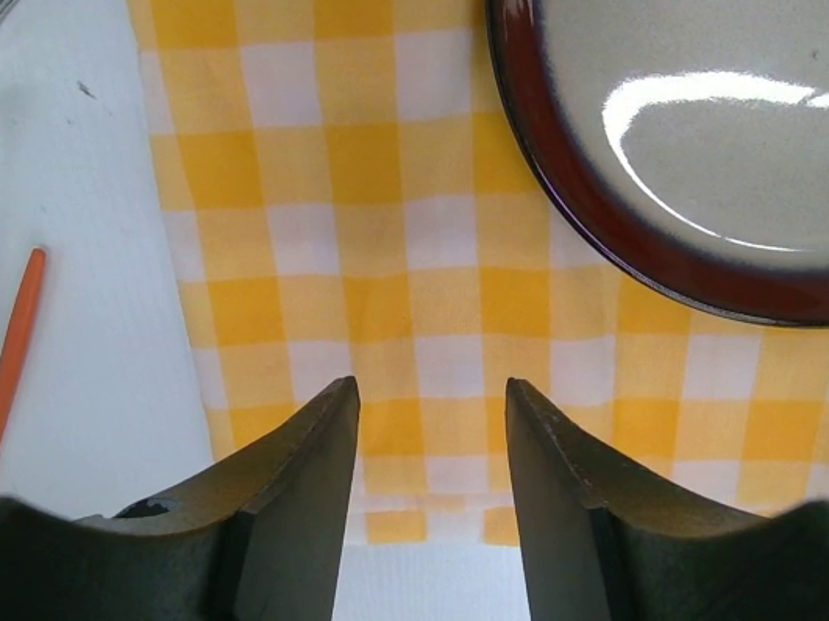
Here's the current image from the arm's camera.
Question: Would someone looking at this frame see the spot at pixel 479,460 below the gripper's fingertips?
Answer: yes

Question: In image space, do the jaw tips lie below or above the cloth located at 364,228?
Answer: below

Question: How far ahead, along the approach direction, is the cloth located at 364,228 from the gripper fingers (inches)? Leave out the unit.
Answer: 2.9

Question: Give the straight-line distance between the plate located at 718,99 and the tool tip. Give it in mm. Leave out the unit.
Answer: 121

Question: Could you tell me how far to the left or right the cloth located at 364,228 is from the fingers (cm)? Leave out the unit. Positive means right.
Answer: -2.3

